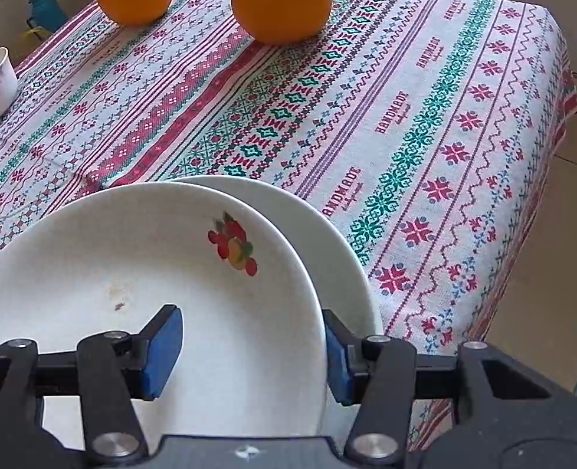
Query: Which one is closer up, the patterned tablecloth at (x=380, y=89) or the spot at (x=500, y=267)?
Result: That's the spot at (x=500, y=267).
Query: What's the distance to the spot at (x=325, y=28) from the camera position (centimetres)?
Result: That's 33.7 cm.
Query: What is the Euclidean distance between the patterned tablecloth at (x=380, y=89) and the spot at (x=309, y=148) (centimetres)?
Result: Around 6.9 cm, point to point.
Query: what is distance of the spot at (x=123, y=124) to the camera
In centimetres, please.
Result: About 32.1 cm.
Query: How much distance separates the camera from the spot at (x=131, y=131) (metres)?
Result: About 0.317 m from the camera.
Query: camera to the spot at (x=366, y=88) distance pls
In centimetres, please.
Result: Roughly 28.5 cm from the viewpoint.
